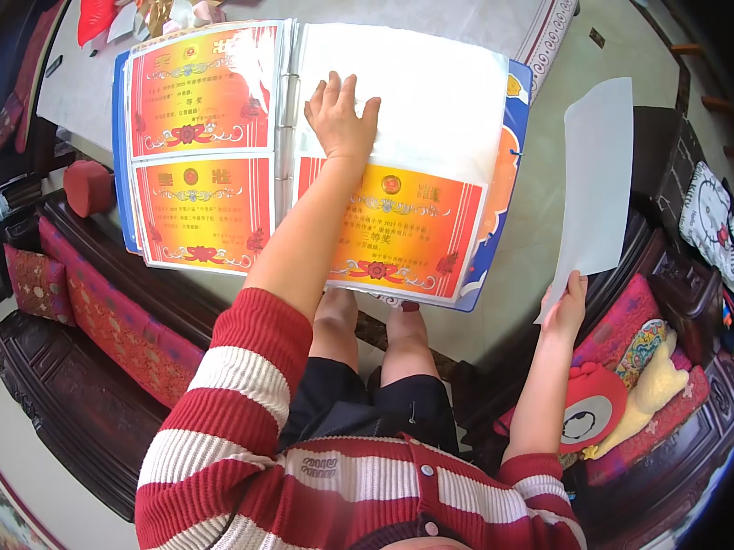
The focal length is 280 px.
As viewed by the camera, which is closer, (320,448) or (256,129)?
(320,448)

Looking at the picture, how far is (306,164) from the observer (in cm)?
39.7

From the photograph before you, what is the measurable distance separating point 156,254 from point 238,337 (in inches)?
15.55

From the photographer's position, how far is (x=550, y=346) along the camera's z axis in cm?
33.1

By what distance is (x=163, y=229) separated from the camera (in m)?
0.420

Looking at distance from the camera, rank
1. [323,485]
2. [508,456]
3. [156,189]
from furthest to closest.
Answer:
[156,189] → [508,456] → [323,485]

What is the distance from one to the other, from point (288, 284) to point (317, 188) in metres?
0.119

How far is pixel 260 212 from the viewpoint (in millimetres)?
403

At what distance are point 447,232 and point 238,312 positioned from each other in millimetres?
325

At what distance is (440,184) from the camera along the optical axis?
393mm

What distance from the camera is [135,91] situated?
28.3 cm

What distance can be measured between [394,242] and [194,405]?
0.360 meters

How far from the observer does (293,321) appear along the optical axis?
26.8cm

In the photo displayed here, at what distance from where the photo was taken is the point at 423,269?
0.461 metres

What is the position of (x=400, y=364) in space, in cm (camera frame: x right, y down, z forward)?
(7.7, 19.8, 60.7)

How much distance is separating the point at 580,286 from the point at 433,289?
0.813 feet

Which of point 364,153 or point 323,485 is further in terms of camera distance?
point 364,153

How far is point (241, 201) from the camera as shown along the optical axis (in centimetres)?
39.4

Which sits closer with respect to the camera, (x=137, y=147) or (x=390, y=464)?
(x=390, y=464)

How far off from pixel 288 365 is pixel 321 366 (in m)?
0.330

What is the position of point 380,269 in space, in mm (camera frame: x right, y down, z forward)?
(22, -10, 469)

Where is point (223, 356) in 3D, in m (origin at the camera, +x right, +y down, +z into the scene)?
(-0.122, 0.070, 0.213)

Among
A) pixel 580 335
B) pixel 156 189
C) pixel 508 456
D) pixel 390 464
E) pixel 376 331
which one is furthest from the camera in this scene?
pixel 376 331
